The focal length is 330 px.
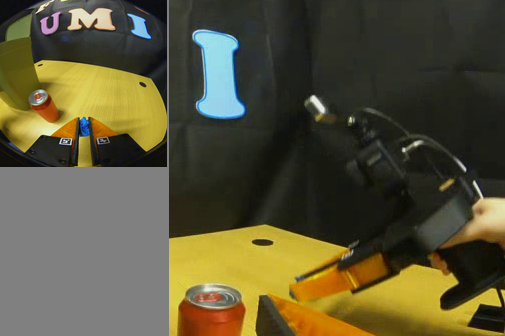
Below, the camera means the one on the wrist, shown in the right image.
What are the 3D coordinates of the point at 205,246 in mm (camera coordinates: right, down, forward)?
(-291, 210, 674)

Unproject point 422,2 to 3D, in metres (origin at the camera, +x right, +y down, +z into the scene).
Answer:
(0.374, -0.600, 0.958)

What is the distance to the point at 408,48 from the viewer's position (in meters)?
0.992

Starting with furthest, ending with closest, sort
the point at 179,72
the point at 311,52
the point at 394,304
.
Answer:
the point at 311,52 > the point at 179,72 > the point at 394,304

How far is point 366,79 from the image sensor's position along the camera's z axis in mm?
1049

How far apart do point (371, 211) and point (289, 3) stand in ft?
2.791

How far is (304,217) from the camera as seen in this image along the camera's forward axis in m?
1.120

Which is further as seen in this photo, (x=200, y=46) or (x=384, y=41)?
(x=384, y=41)

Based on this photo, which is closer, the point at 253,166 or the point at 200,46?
the point at 200,46

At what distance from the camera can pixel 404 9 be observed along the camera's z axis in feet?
3.233

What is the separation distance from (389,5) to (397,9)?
0.114 ft

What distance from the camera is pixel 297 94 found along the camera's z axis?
1.045 m

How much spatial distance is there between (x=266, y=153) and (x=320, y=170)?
221 millimetres

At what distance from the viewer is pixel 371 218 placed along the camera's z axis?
1.027 metres

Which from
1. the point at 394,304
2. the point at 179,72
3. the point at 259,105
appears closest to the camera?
the point at 394,304

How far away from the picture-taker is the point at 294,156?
1.060 meters

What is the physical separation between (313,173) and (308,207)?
134 millimetres

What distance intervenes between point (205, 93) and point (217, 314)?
69.6 centimetres

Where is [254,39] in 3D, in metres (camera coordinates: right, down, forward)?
(-0.224, -0.454, 0.909)

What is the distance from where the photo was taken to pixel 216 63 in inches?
30.89

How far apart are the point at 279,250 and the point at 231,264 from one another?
0.516 ft

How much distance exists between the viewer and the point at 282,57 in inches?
38.64

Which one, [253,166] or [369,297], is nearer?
[369,297]
